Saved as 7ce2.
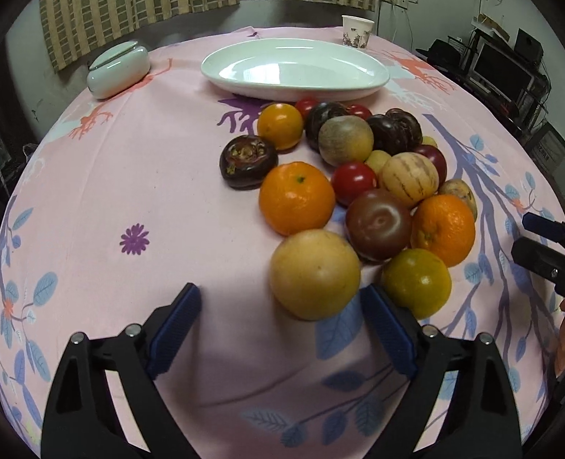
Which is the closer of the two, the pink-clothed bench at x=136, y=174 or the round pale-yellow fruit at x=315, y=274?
The round pale-yellow fruit
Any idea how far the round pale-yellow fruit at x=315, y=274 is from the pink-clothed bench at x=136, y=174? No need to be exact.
About 7 inches
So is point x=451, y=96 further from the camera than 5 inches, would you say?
Yes
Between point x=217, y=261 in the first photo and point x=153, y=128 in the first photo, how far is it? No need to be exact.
About 7 inches
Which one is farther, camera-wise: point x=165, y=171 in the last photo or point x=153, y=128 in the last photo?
Point x=153, y=128 in the last photo
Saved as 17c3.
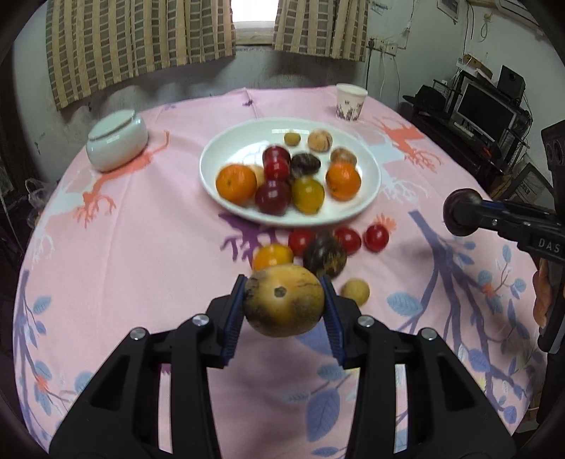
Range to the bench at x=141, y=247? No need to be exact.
About 9 inches
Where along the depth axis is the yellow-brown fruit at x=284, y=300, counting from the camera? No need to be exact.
About 4 inches
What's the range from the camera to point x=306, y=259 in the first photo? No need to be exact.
About 4 inches
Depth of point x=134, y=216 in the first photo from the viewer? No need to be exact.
About 6 inches
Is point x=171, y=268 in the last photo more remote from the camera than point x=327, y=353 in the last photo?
Yes
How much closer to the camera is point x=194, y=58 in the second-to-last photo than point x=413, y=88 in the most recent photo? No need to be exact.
29 inches
